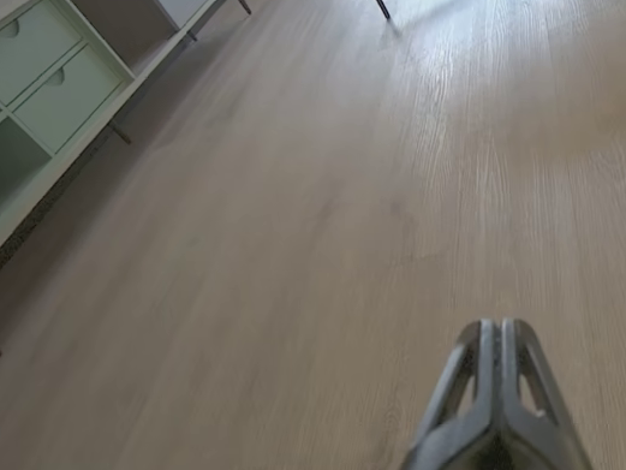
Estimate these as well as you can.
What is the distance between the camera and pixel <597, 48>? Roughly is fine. I'd estimate 39 in.
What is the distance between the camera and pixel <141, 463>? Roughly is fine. I'd estimate 37 in.
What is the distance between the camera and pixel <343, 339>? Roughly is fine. I'd estimate 34 in.
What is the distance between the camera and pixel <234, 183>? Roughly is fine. I'd estimate 59 in.
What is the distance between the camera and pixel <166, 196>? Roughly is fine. I'd estimate 66 in.
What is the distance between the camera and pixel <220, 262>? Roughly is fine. I'd estimate 49 in.
